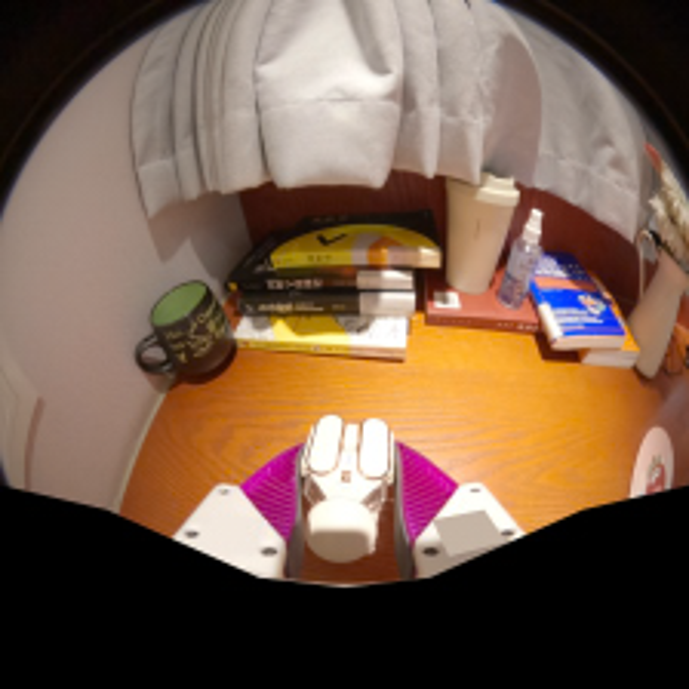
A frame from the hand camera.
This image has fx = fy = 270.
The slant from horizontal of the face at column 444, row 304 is 3°.
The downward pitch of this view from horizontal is 47°.
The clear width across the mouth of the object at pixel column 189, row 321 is 73 millimeters.
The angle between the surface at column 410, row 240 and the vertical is 87°.
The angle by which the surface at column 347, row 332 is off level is 8°.
